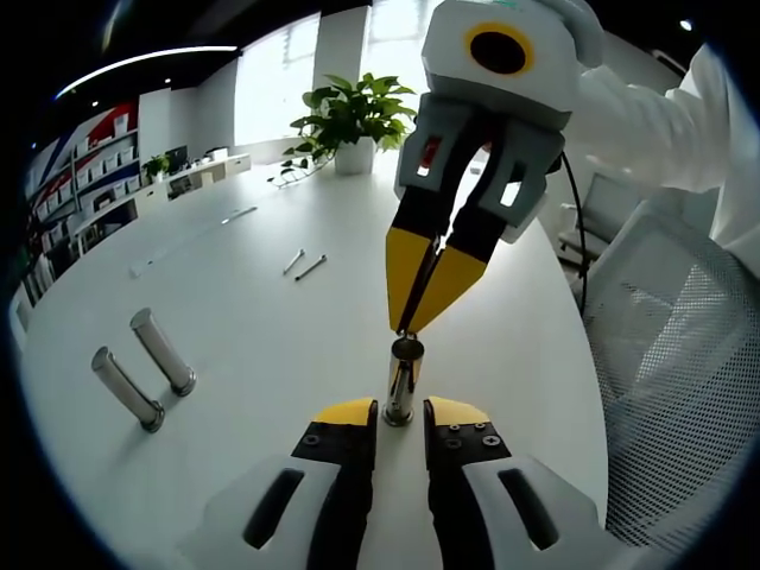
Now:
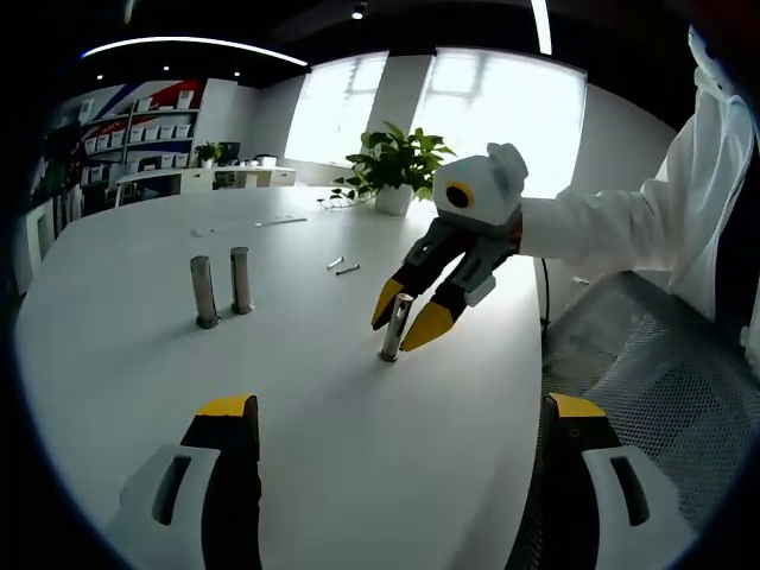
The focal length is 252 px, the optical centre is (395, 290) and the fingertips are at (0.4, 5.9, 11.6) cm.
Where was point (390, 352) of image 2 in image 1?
[401, 411]
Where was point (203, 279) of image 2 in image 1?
[113, 379]
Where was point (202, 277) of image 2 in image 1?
[110, 378]
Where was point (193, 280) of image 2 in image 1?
[104, 383]
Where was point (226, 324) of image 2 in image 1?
[173, 415]
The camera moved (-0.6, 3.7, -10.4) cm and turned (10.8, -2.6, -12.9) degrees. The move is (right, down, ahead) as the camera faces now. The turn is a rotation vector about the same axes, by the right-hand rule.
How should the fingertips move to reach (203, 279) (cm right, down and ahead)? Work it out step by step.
In image 1: (113, 379)
Lens distortion: too large to triangulate
Depth ≈ 17.1 cm
Right of the camera ≈ -16.6 cm
Down from the camera ≈ -0.9 cm
Offset = (right, down, depth) - fingertips = (-16.6, -0.9, 17.1) - (0.4, 5.9, 11.6) = (-17.0, -6.8, 5.5) cm
Would closing now pinch that exact spot? no
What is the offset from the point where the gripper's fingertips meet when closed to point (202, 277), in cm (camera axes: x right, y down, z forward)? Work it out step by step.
In image 1: (110, 378)
Lens distortion: too large to triangulate
Depth ≈ 16.9 cm
Right of the camera ≈ -16.5 cm
Down from the camera ≈ -1.1 cm
Offset = (right, down, depth) - fingertips = (-16.5, -1.1, 16.9) - (0.4, 5.9, 11.6) = (-16.9, -7.0, 5.3) cm
Would closing now pinch that exact spot? no
